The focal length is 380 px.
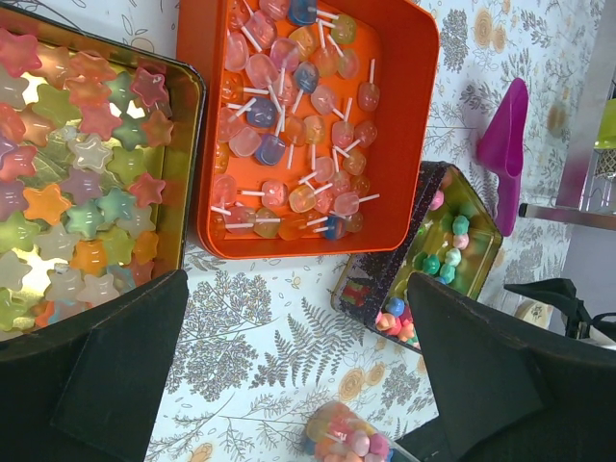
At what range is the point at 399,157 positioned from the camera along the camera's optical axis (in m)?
0.320

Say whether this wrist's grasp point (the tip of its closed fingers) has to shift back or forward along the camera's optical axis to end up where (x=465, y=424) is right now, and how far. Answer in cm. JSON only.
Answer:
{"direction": "back", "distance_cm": 5.1}

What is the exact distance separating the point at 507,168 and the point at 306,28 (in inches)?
12.84

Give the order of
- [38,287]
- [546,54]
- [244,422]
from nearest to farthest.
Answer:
1. [38,287]
2. [244,422]
3. [546,54]

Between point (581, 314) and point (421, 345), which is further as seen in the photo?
point (581, 314)

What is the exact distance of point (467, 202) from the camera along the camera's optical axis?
0.417 metres

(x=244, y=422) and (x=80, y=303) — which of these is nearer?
(x=80, y=303)

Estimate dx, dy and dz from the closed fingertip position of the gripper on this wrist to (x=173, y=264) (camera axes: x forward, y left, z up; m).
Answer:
(0.062, 0.070, 0.001)

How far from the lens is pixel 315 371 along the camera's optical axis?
370 mm

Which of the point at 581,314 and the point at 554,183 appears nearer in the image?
the point at 581,314

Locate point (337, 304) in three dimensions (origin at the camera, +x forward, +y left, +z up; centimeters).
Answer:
(35.6, -3.5, -6.6)

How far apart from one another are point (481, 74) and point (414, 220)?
0.237m

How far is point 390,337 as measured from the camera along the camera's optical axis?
34.5 cm

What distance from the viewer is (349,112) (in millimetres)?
325

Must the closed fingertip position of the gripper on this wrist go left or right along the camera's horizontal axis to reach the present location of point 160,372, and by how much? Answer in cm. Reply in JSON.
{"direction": "left", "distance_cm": 4.4}

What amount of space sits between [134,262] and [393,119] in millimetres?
235

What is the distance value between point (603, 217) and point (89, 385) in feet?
2.083

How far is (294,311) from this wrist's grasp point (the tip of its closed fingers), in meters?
0.194

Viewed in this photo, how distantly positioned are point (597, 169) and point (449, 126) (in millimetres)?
414

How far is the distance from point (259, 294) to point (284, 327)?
4.6cm

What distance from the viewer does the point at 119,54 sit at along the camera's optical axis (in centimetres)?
18.1

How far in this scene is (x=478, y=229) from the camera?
0.465 metres

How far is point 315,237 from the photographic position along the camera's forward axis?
32.3 centimetres

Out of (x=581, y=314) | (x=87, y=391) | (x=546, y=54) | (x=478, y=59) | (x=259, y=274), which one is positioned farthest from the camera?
(x=546, y=54)

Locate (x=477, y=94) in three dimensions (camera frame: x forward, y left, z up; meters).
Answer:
(0.449, -0.213, 0.168)

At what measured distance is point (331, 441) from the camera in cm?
35.8

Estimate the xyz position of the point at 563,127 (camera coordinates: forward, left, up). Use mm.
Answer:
(634, -447, 182)
